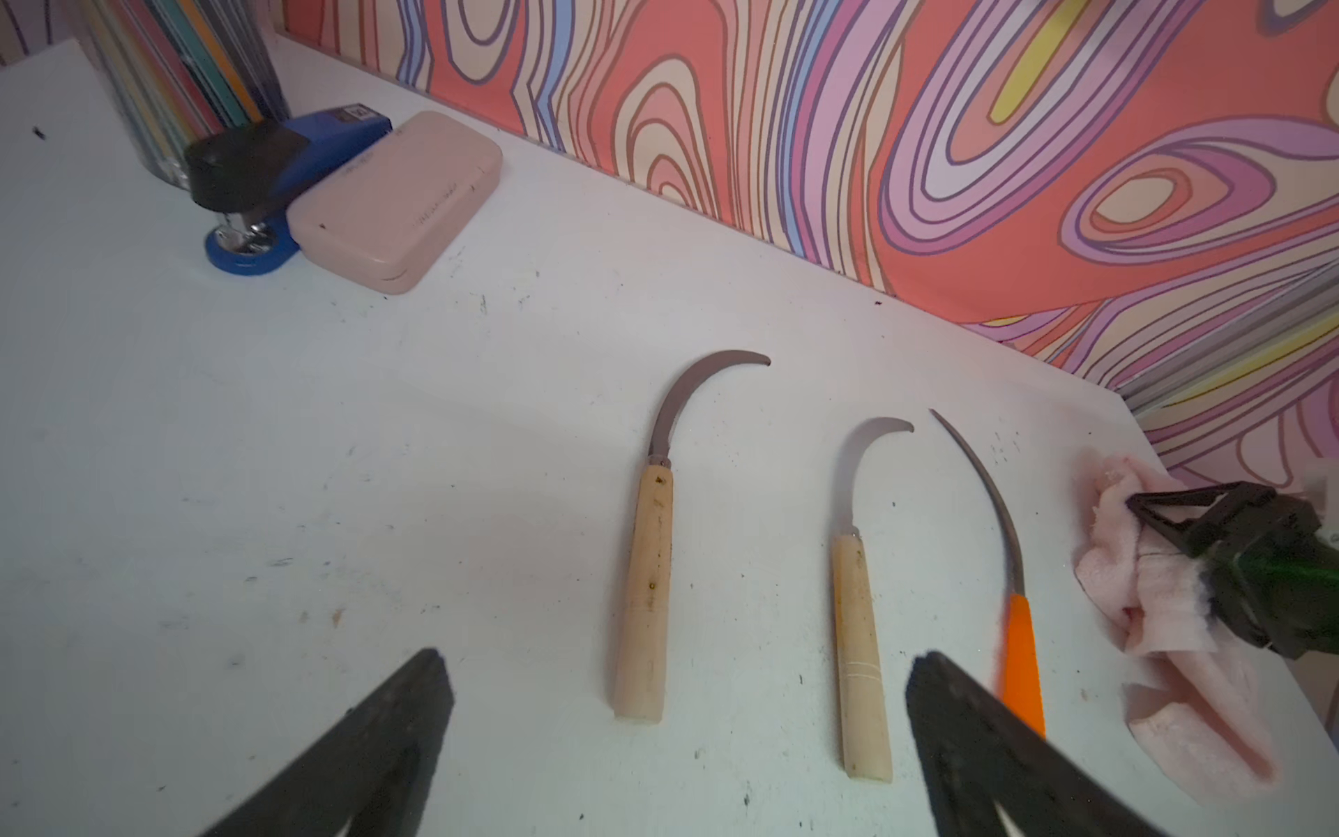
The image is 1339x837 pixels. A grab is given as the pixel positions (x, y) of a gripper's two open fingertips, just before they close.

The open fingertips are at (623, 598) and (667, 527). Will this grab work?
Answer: No

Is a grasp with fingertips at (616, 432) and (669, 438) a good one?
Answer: No

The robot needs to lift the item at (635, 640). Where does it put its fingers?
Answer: [[608, 553], [681, 566]]

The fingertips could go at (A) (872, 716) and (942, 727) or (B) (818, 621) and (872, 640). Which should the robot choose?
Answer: B

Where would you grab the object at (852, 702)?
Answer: [[804, 631], [888, 676]]

